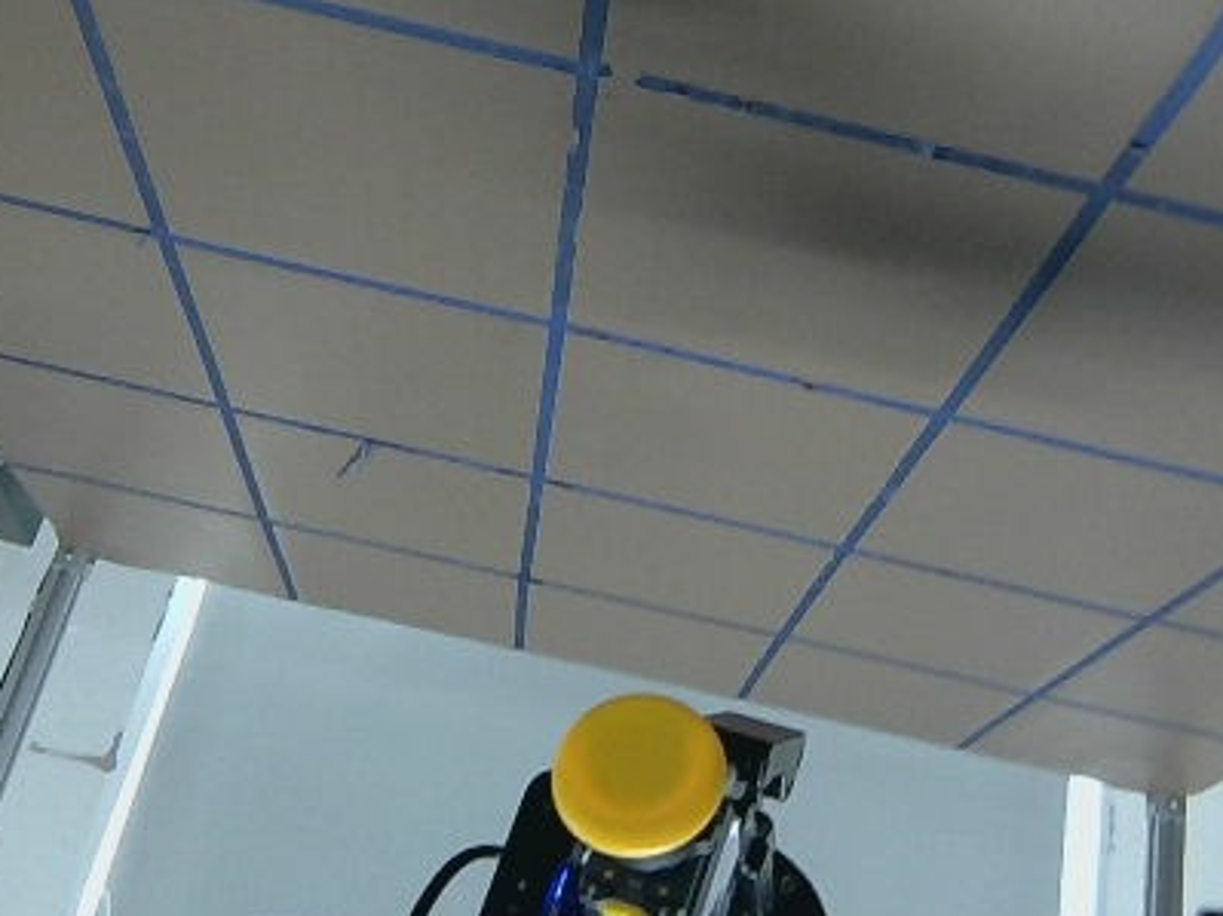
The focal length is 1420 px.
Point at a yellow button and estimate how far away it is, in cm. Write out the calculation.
Position in the image: (636, 773)
Edge pixels: (553, 776), (724, 776)
Apparent span = 724 - 553 = 171 px
True span ≈ 5.1 cm
Distance from the camera = focal length · true span / apparent span = 1420 · 5.1 / 171 = 42.4 cm
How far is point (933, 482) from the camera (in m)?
0.948
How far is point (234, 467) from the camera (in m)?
1.168
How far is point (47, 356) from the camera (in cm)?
104.1
